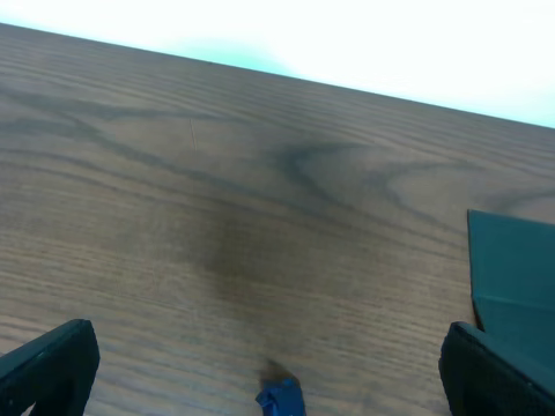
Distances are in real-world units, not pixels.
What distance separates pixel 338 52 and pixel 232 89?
10.8 centimetres

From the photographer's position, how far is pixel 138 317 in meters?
0.272

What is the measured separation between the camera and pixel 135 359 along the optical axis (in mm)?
260

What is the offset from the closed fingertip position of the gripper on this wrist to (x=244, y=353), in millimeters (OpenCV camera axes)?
(-20, 71, 174)

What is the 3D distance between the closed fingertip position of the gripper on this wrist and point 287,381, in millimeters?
189

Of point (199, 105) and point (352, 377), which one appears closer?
point (352, 377)

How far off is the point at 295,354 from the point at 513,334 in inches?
6.70

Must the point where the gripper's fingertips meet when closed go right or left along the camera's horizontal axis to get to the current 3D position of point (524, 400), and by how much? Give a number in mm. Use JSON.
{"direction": "right", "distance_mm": 47}

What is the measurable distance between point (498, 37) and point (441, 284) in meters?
0.223

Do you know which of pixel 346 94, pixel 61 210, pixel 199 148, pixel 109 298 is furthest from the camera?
pixel 346 94

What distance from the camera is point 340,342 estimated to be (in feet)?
0.916

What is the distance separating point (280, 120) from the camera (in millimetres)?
356

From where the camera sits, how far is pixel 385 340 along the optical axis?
0.283m

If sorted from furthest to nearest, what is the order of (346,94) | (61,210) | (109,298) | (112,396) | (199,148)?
(346,94)
(199,148)
(61,210)
(109,298)
(112,396)

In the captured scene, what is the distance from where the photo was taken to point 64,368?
0.261 feet

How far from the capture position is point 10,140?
0.320 metres

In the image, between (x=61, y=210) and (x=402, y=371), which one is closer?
(x=402, y=371)

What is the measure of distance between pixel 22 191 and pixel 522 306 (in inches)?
16.40

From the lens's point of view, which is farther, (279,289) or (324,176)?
(324,176)

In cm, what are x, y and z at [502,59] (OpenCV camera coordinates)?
(20.7, -13.7, 34.9)

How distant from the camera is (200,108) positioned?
353 mm

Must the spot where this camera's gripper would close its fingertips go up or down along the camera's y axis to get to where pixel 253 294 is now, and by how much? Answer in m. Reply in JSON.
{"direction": "down", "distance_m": 0.032}

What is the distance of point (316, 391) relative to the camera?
0.264 m

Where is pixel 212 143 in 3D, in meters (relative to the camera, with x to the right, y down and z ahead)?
(-0.059, -0.058, 0.338)

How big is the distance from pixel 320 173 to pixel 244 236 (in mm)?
90

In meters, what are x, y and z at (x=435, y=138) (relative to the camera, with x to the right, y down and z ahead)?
(0.152, -0.068, 0.366)

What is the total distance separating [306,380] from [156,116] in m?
0.259
